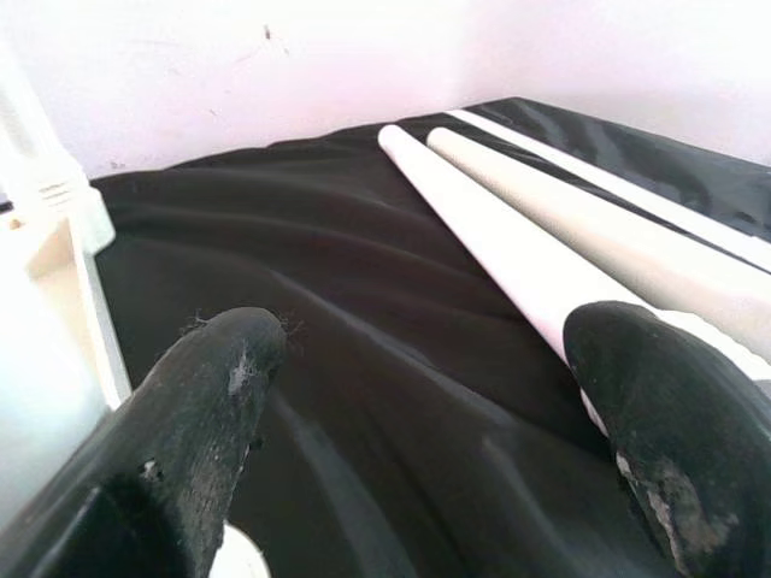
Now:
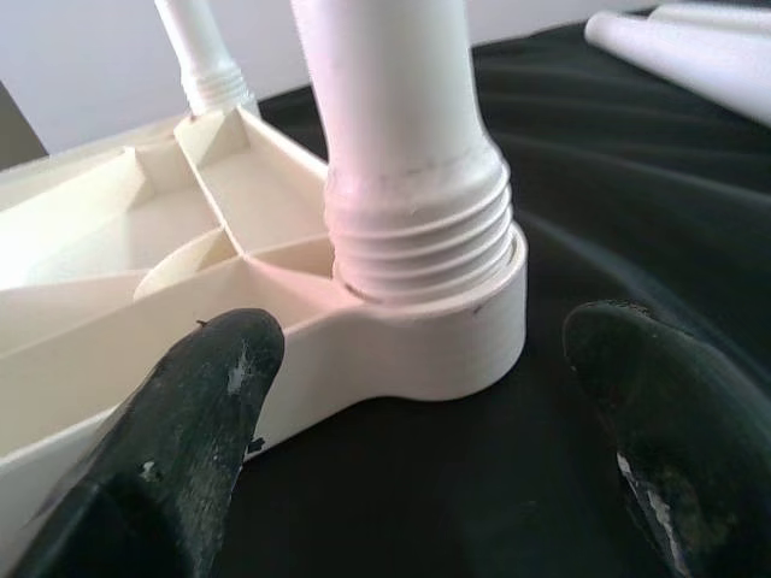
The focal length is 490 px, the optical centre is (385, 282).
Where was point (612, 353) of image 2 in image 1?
on the gripper
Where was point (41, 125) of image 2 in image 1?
out of view
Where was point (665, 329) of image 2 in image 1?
on the gripper
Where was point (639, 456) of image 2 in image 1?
on the gripper
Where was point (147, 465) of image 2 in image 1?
on the gripper
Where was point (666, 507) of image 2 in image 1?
on the gripper
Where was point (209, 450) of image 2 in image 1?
on the gripper
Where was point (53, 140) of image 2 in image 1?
out of view
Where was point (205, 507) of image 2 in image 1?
on the gripper
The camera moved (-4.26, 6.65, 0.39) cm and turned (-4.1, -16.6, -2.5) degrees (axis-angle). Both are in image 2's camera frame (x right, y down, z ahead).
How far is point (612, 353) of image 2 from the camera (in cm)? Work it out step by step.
Same point in image 1: it moves with the camera, so can't triangulate
Depth ≈ 8.4 cm
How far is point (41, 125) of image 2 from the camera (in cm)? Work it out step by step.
Same point in image 1: out of view, so can't triangulate
Depth ≈ 58.6 cm
